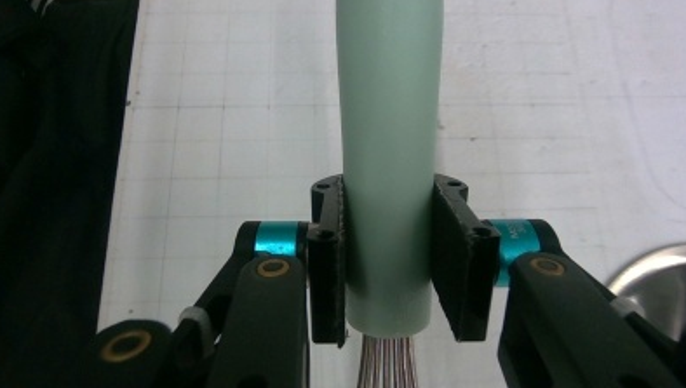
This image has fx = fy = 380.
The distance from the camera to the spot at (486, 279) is 7.2 centimeters.
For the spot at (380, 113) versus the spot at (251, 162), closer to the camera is the spot at (380, 113).
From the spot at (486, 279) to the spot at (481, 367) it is 12.2 centimeters.
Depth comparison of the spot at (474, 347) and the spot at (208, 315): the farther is the spot at (474, 347).
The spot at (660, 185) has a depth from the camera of 19.6 centimeters.
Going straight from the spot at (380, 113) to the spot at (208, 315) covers 5.1 centimeters.
